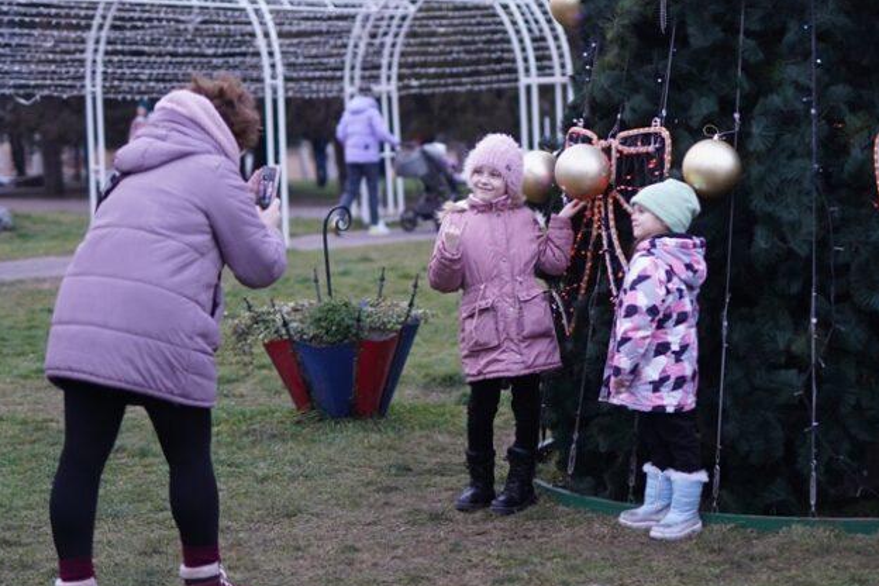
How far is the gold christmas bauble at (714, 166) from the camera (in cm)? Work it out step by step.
Edge pixels: (681, 166), (741, 166)
True span: about 21.9 cm
Span in pixels = 741 - 681 = 60 px
Focal length: about 1620 px
Depth = focal length * true span / span in pixels = 1620 * 21.9 / 60 = 591.3 cm
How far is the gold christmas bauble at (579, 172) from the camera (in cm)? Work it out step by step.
Edge pixels: (582, 143), (582, 202)
True span: about 22.6 cm
Span in pixels = 202 - 143 = 59 px
Depth = focal length * true span / span in pixels = 1620 * 22.6 / 59 = 620.5 cm
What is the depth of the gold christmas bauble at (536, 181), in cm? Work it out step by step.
Edge pixels: (538, 149), (538, 206)
True span: about 23.2 cm
Span in pixels = 206 - 149 = 57 px
Depth = focal length * true span / span in pixels = 1620 * 23.2 / 57 = 659.4 cm
